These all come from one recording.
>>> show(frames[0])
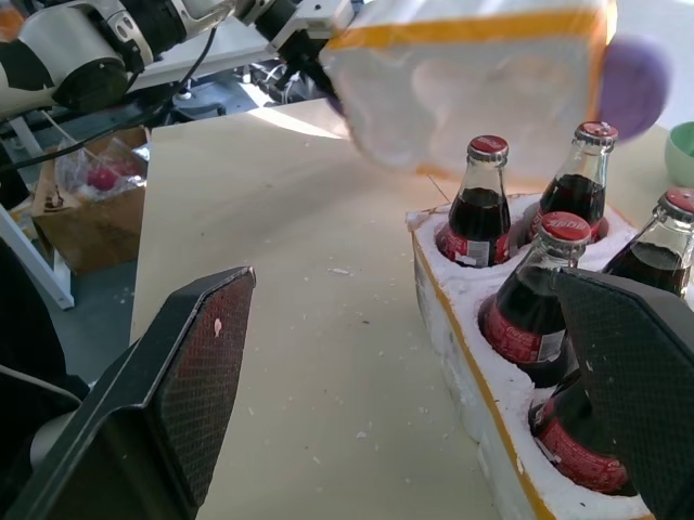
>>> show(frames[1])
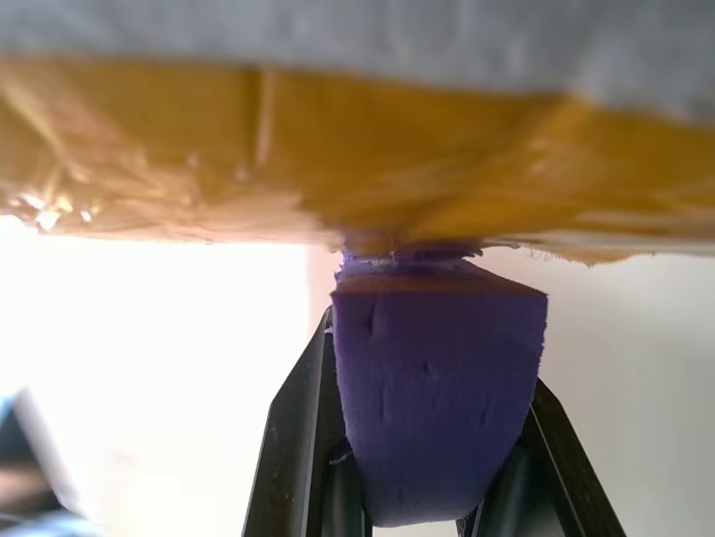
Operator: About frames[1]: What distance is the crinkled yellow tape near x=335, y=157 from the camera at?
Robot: 5.3 centimetres
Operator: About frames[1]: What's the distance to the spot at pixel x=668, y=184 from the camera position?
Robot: 5.5 centimetres
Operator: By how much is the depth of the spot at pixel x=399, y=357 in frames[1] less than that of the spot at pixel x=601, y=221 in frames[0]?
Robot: 26.8 centimetres
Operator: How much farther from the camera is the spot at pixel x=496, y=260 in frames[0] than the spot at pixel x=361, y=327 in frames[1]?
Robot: 27.2 centimetres
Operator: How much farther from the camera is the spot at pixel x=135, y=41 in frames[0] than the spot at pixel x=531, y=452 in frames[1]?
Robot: 29.3 centimetres
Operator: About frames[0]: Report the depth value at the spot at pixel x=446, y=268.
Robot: 32.4 centimetres
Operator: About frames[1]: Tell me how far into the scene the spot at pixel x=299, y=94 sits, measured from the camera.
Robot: 4.7 centimetres
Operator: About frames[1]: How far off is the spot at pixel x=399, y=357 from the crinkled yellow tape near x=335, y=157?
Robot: 2.6 centimetres
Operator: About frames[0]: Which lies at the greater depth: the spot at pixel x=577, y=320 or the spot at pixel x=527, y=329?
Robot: The spot at pixel x=527, y=329
